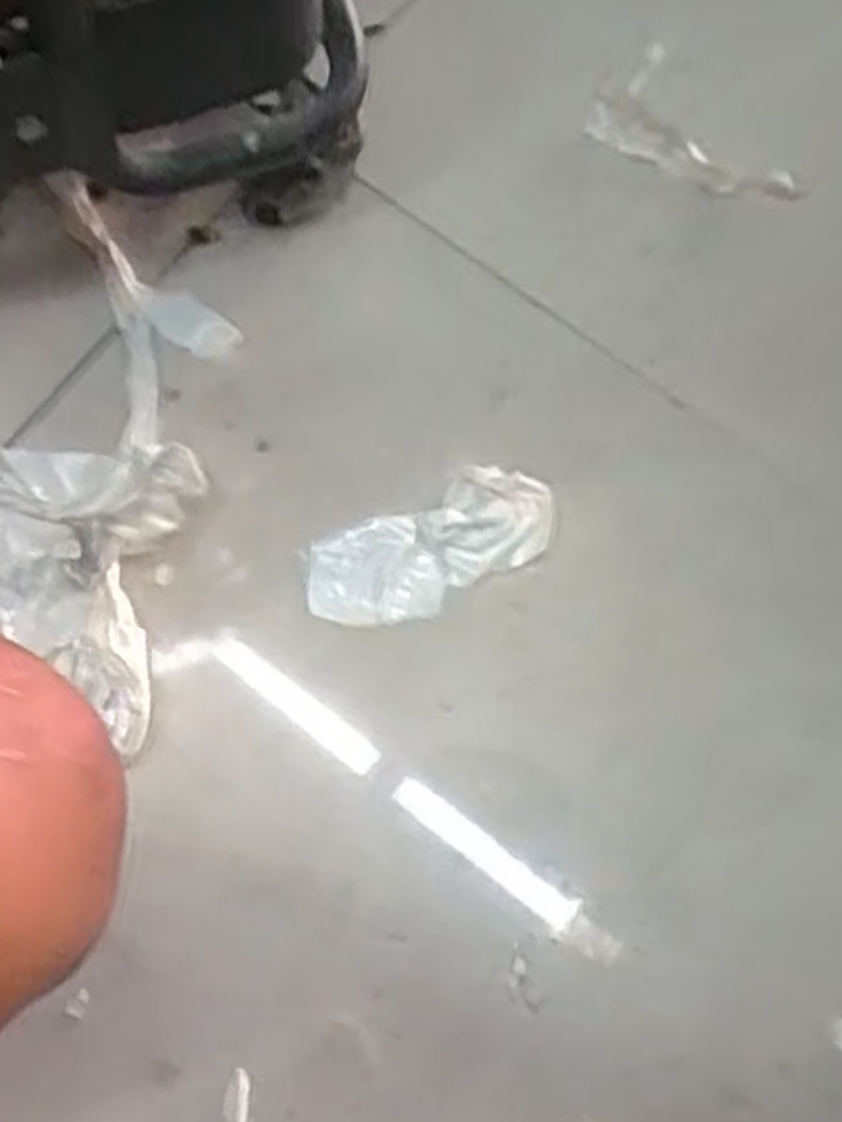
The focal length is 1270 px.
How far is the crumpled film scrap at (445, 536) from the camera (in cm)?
68.5
